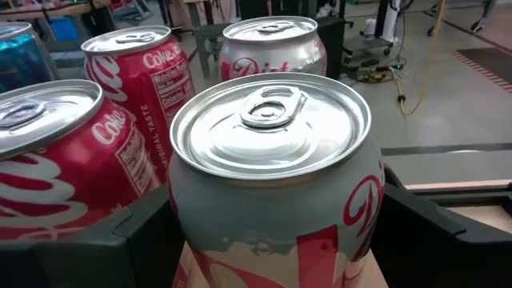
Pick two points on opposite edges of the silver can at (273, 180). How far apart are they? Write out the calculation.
True span ~ 6.4 cm
Endpoints: (169, 180), (383, 180)
Apparent span = 383 - 169 = 214 px
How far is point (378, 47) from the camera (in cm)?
312.7
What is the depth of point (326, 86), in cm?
9.1
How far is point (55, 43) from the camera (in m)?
2.75
